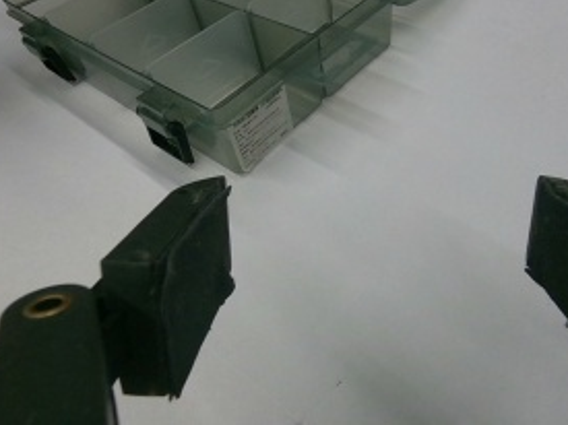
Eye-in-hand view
### Taking depth into account, what's the distance between the sticker label at (261, 126) and the compartment box at (219, 27)? No need to be exact.
about 0.06 m

### Could you estimate how far the sticker label is from the camera? No need to be exact.
about 0.20 m

### Please tell me how long the sticker label is. No need to be exact.
about 0.03 m

